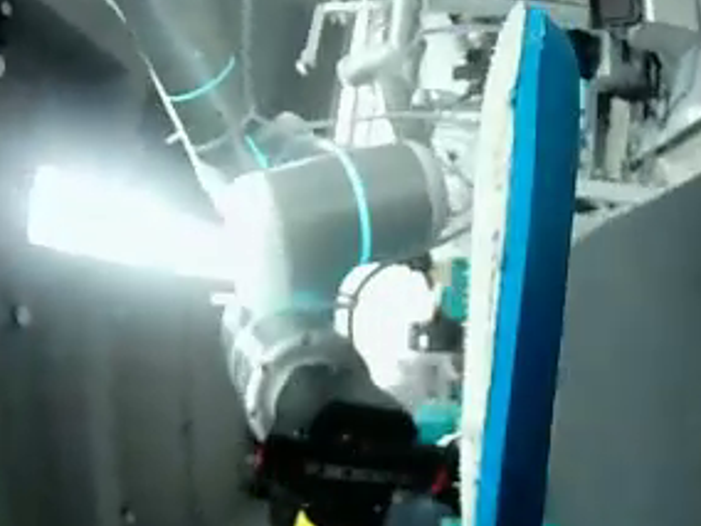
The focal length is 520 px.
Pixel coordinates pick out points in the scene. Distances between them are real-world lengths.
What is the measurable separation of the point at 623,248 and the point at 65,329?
314.4 centimetres

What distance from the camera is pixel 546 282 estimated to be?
0.236ft

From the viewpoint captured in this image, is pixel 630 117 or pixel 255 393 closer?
pixel 255 393

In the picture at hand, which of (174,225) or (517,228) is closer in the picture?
(517,228)

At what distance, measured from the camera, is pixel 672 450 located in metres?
0.288

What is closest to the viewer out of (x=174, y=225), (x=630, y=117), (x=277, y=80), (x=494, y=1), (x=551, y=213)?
(x=551, y=213)

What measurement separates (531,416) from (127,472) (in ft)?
13.167

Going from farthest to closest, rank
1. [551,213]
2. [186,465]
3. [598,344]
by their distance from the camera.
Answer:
[186,465] > [598,344] > [551,213]

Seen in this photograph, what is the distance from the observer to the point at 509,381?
71 mm

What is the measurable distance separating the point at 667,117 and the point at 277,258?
1.949 metres

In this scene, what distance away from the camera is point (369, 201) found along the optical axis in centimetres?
40.0

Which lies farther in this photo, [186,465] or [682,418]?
[186,465]

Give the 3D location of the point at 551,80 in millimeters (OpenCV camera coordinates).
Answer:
(29, -29, 73)

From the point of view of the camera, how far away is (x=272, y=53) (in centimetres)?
477.7

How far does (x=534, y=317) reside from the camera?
0.072 metres

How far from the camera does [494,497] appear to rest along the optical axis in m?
0.071

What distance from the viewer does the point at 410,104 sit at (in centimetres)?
149.8

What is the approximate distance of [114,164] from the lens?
118.67 inches

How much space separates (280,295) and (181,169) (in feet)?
12.072

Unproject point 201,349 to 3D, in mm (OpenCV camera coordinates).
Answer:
(-1347, 697, 4473)

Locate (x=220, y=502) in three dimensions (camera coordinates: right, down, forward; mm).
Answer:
(-1431, 2280, 4788)

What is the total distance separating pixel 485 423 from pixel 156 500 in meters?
4.403

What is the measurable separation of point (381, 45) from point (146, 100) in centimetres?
229.8
